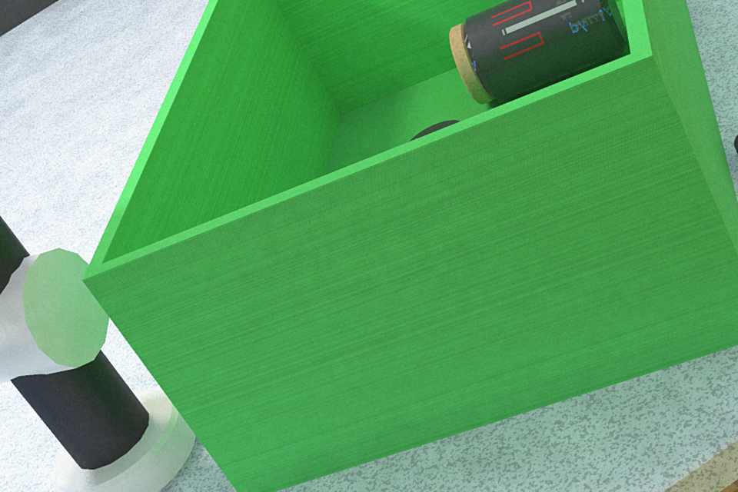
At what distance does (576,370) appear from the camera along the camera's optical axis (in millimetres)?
915

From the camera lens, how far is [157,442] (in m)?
1.067

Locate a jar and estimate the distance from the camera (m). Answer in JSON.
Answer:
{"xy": [533, 44], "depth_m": 1.262}

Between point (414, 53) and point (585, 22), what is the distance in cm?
24.7

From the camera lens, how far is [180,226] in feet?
3.419

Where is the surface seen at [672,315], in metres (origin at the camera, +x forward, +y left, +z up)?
(0.882, -0.197, -0.045)

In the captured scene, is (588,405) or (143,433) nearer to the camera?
(588,405)

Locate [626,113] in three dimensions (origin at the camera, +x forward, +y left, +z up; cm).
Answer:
(80.4, -15.2, 7.9)

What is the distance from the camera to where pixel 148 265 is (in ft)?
2.944

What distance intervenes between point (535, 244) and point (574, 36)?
44.4 centimetres

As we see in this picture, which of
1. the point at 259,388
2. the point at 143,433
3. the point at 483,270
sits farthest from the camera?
the point at 143,433

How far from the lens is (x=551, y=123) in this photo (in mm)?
812

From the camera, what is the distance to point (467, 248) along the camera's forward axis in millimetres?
867

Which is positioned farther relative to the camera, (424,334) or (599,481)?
(424,334)

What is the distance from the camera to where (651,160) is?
82.0 cm

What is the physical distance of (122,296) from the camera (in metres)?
0.914

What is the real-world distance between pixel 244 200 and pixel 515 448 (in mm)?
374

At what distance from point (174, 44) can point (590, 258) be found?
1244 mm
